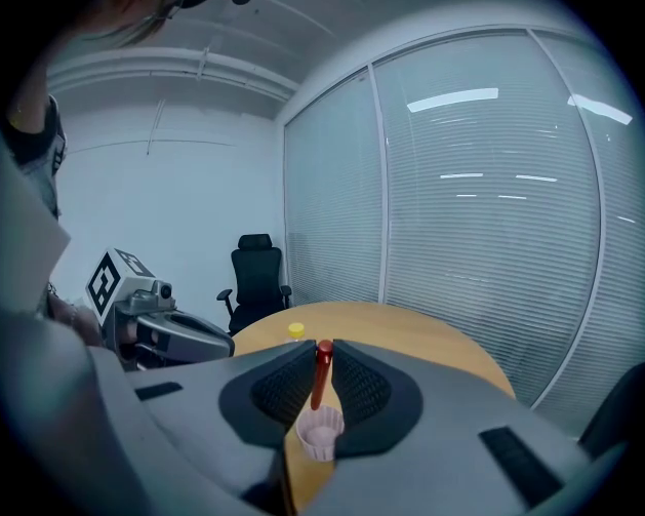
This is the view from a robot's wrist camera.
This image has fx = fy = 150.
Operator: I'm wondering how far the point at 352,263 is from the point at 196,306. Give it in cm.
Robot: Around 168.8 cm.
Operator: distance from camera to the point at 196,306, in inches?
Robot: 54.1 in or so.
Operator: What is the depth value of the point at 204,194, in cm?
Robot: About 132.9 cm.
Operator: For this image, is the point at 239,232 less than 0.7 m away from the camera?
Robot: No.
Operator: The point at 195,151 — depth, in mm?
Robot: It's roughly 1179 mm from the lens.
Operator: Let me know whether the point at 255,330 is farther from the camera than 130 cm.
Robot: No.
